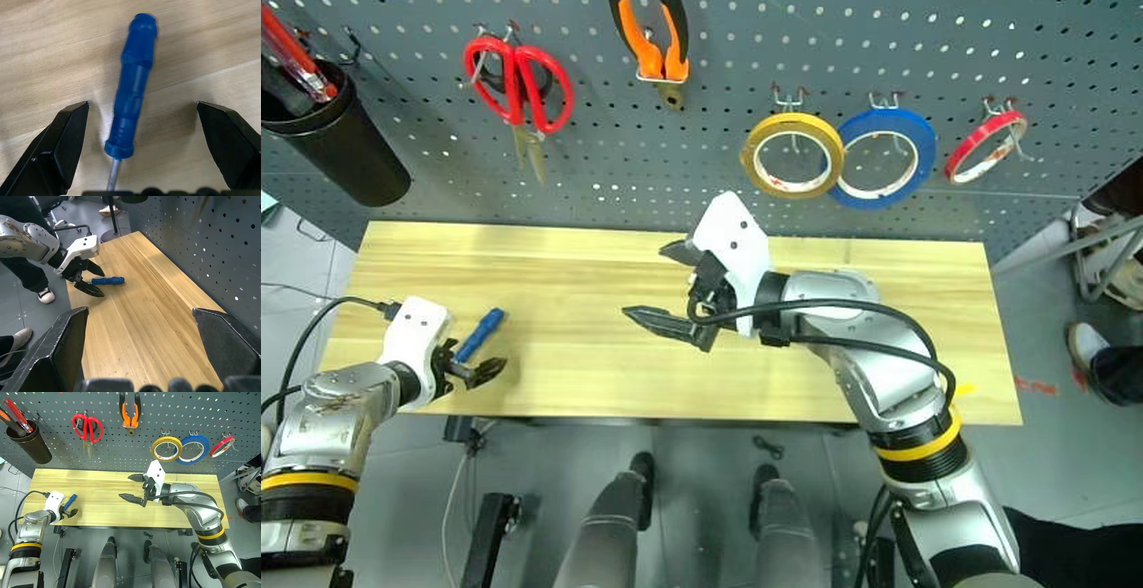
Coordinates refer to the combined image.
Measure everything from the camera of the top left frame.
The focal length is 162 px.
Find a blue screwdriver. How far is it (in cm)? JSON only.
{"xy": [133, 83], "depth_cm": 9.3}
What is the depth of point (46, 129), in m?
0.072
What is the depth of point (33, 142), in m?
0.063
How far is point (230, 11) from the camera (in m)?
0.111
